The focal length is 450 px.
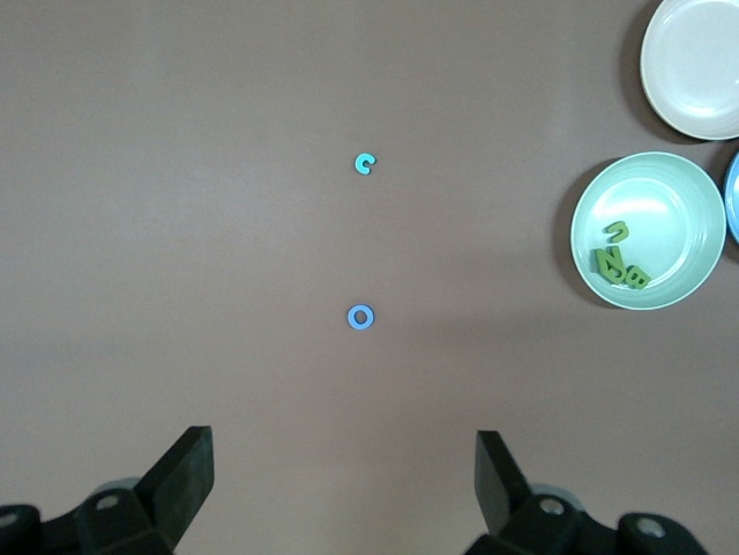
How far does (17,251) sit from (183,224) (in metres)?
0.218

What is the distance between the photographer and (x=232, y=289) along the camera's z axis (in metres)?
0.585

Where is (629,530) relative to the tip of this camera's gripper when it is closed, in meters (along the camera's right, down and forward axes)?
(0.065, -0.009, -0.069)

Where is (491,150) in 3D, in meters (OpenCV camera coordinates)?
(0.150, -0.167, 0.568)

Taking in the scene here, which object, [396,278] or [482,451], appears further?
[396,278]

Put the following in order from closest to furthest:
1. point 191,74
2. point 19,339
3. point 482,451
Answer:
point 482,451
point 191,74
point 19,339

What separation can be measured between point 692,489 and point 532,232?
0.438 meters

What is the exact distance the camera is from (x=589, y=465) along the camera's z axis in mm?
625

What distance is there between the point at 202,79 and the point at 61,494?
0.592 meters

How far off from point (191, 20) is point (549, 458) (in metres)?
0.739

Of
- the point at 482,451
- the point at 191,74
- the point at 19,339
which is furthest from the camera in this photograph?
the point at 19,339

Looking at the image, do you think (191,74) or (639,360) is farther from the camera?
(639,360)

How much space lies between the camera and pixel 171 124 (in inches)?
21.94

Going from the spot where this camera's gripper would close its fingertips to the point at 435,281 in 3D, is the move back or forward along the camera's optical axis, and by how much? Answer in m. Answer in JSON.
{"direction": "forward", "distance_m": 0.424}

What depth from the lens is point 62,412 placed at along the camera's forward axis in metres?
0.602

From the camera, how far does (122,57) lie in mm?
546

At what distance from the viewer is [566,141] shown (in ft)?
1.865

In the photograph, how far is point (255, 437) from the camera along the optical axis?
611 millimetres

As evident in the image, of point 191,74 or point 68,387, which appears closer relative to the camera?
point 191,74

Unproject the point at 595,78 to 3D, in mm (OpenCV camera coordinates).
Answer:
(280, -257, 559)

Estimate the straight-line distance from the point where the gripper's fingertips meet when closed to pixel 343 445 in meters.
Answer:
0.480

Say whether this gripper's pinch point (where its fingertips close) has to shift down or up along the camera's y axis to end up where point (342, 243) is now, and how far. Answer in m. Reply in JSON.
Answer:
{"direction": "up", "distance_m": 0.113}

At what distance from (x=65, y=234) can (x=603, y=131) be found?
2.307ft

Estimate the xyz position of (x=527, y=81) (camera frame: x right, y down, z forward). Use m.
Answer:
(0.193, -0.252, 0.558)

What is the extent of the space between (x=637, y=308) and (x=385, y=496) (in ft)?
1.389

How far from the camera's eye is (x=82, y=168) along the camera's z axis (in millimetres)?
562

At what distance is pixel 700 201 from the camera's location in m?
0.565
